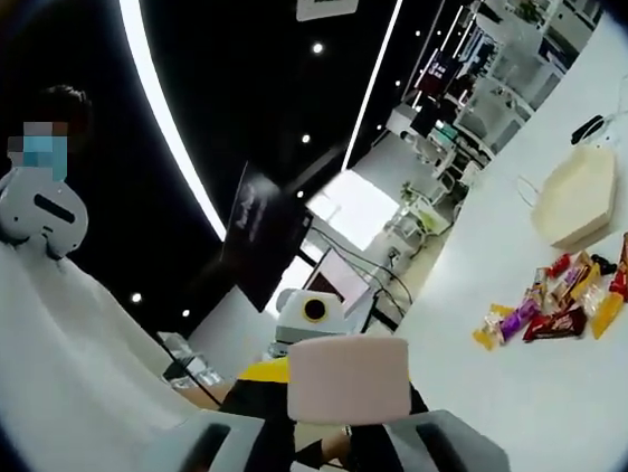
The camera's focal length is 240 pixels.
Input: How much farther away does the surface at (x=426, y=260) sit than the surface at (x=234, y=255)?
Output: 2.58 meters.
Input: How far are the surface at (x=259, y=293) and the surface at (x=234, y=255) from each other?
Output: 0.22 meters.
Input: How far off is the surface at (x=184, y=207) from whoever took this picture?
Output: 2.75 meters.
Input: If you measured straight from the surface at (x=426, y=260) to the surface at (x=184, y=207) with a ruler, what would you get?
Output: 3.77 meters.
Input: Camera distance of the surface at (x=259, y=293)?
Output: 1.03 meters.
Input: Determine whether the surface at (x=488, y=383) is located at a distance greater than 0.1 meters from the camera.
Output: Yes.
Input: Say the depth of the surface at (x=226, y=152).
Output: 2.82 meters.
